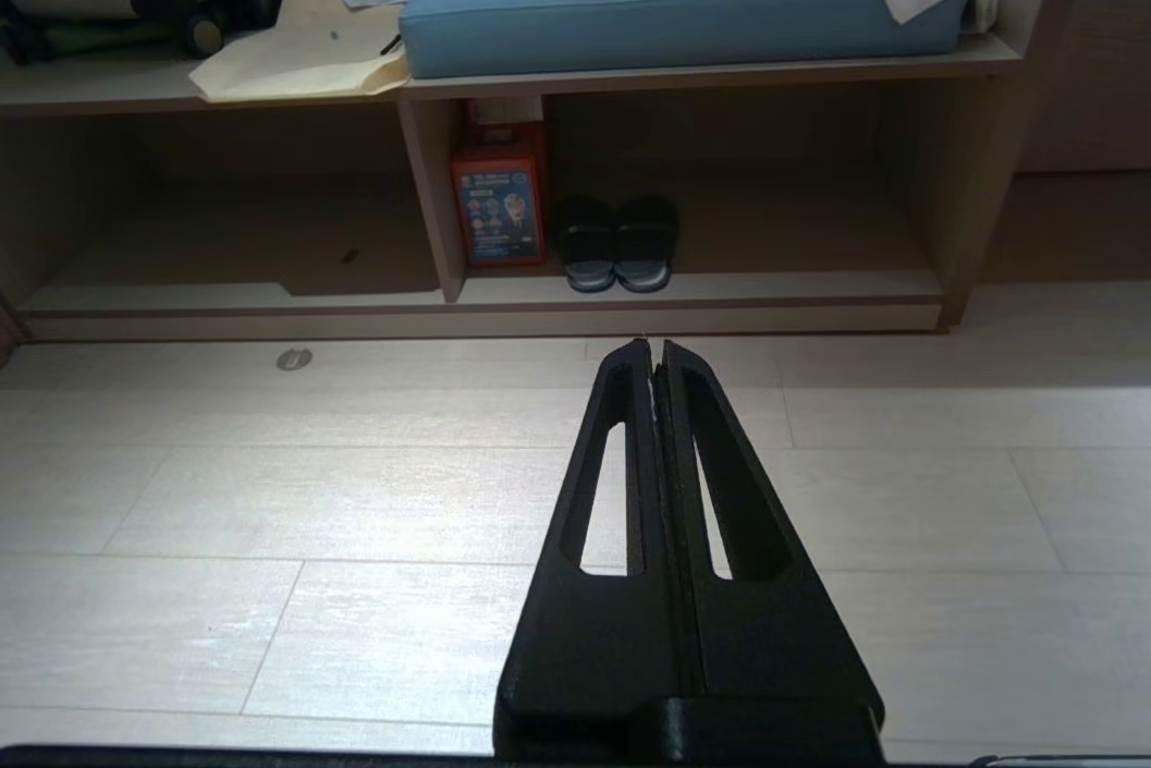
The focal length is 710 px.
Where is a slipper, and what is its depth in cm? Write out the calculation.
Pixel: (649, 227)
Opposite edges: (617, 242), (674, 247)
Span in pixels = √((674 − 617)² + (247 − 242)²) = 57 px
Actual span ≈ 9.7 cm
Distance from the camera = focal length × actual span / span in pixels = 710 × 9.7 / 57 = 120.8 cm
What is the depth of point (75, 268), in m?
1.342
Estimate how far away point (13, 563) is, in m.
0.930
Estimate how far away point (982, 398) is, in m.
1.046
